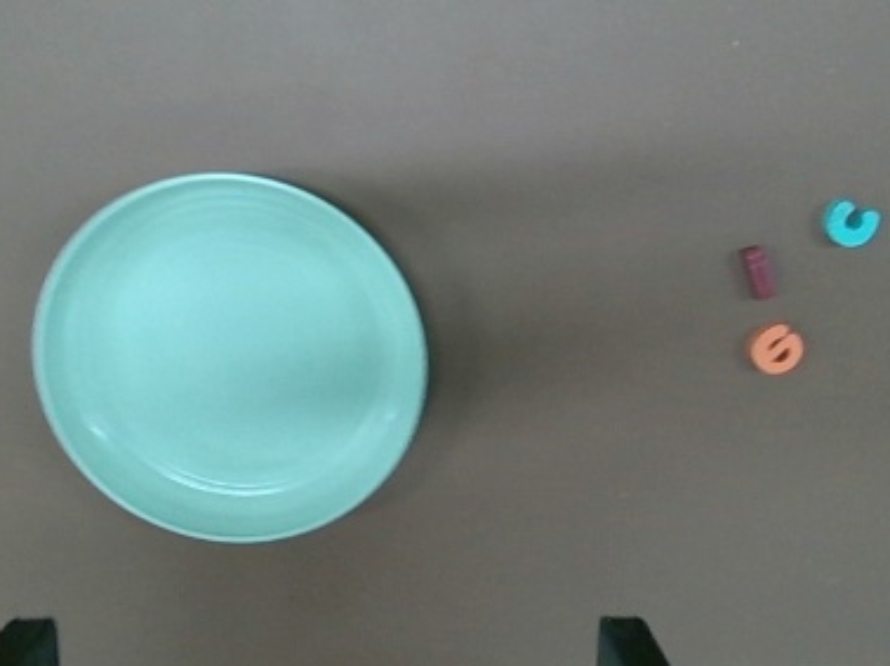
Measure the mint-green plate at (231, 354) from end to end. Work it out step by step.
Physical size ≈ 19.8 cm
Endpoints: (34, 357), (424, 357)
Apparent size = 424 - 34 = 390 px
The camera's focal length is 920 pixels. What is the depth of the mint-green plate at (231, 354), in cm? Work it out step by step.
Depth = focal length · physical size / apparent size = 920 · 19.8 / 390 = 46.7 cm
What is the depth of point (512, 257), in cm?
47.1
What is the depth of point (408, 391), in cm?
46.7
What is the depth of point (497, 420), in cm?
49.3
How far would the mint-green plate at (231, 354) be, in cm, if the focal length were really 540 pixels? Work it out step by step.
Depth = focal length · physical size / apparent size = 540 · 19.8 / 390 = 27.4 cm
